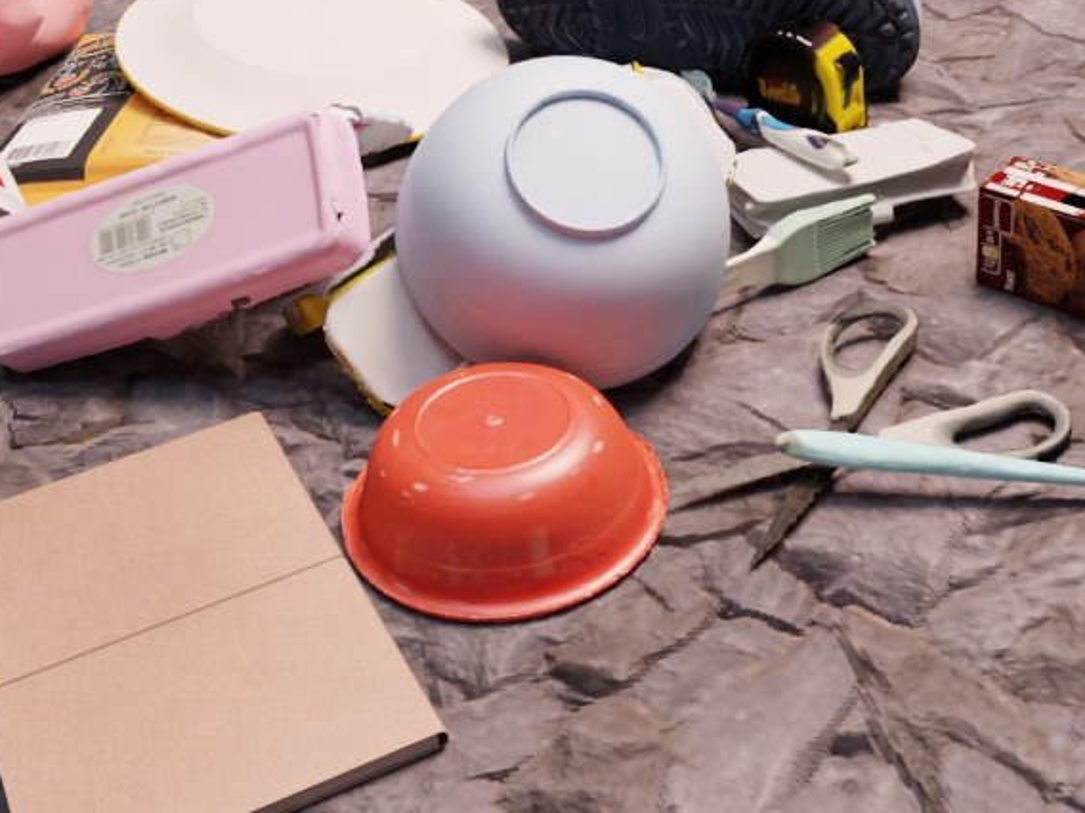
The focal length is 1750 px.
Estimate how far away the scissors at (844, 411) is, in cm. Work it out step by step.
Edge pixels: (669, 510), (1069, 414)
Physical size parallel to the image plane ≈ 16.6 cm
Apparent size = √((1069 − 669)² + (510 − 414)²) = 411 px
Distance from the camera = focal length × physical size ÷ apparent size = 1750 × 16.6 ÷ 411 = 70.7 cm
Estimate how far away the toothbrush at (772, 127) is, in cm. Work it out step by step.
Edge pixels: (677, 74), (856, 162)
Physical size parallel to the image plane ≈ 10.2 cm
Apparent size = √((856 − 677)² + (162 − 74)²) = 199 px
Distance from the camera = focal length × physical size ÷ apparent size = 1750 × 10.2 ÷ 199 = 89.7 cm
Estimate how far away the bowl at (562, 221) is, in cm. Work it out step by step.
Edge pixels: (395, 221), (731, 221)
Physical size parallel to the image plane ≈ 14.2 cm
Apparent size = 731 − 395 = 336 px
Distance from the camera = focal length × physical size ÷ apparent size = 1750 × 14.2 ÷ 336 = 74.0 cm
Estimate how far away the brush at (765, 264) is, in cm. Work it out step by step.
Edge pixels: (564, 370), (874, 198)
Physical size parallel to the image plane ≈ 15.8 cm
Apparent size = √((874 − 564)² + (370 − 198)²) = 355 px
Distance from the camera = focal length × physical size ÷ apparent size = 1750 × 15.8 ÷ 355 = 77.9 cm
